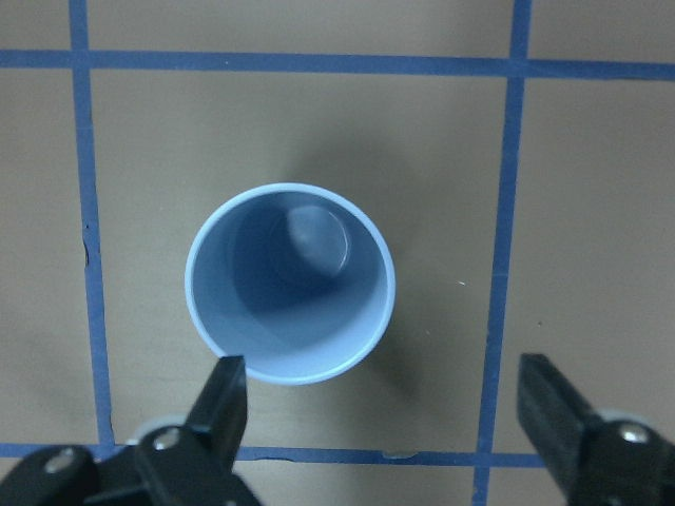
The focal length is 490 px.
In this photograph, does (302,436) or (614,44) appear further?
(302,436)

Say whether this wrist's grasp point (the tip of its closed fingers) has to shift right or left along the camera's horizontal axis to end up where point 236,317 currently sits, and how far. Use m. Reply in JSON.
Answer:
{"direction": "left", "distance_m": 0.061}

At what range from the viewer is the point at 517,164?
0.911 ft

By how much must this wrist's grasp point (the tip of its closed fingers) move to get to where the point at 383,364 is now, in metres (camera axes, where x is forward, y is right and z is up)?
(0.141, 0.011, -0.030)

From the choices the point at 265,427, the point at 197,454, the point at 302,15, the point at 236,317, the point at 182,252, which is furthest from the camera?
the point at 265,427

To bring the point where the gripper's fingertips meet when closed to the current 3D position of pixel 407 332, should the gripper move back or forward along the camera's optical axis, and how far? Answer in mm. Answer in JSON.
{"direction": "forward", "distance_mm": 137}

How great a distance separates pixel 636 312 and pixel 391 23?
219mm

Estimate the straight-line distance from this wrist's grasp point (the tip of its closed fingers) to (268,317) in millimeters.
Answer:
98

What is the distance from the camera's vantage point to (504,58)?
0.27m

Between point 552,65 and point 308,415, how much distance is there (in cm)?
24.7

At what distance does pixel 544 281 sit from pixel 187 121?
0.737 ft

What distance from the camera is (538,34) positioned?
10.42 inches

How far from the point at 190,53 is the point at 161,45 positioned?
16 millimetres

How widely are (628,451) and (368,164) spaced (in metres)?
0.21

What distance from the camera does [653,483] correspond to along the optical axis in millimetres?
83

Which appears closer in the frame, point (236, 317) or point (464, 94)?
point (236, 317)

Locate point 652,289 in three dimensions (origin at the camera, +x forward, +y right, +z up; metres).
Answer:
(0.290, 0.181, -0.022)

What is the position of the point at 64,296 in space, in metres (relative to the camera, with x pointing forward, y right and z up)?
(0.294, -0.168, -0.027)

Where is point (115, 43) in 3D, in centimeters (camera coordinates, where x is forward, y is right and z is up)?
(26.7, -12.5, 11.3)

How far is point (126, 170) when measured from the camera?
0.28 m

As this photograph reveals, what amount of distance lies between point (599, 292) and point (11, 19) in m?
0.36

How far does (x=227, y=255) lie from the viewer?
22.7 centimetres

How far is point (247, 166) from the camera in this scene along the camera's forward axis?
0.28 metres

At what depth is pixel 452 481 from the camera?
0.32 m

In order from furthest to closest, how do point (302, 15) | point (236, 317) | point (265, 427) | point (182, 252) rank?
point (265, 427) → point (182, 252) → point (302, 15) → point (236, 317)

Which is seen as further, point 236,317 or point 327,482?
point 327,482

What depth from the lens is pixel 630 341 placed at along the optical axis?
296 mm
